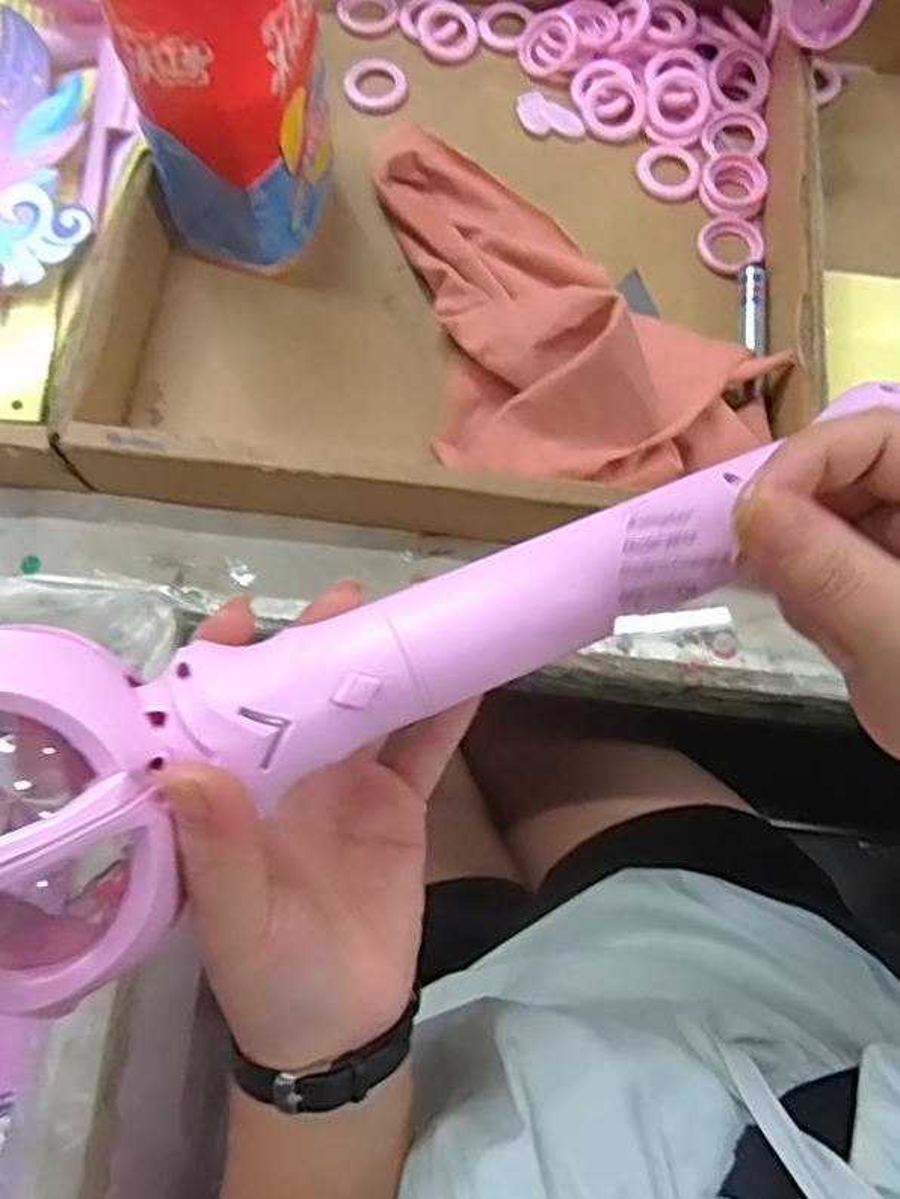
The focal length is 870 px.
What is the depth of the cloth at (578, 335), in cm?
45.0
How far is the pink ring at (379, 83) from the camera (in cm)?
52.2
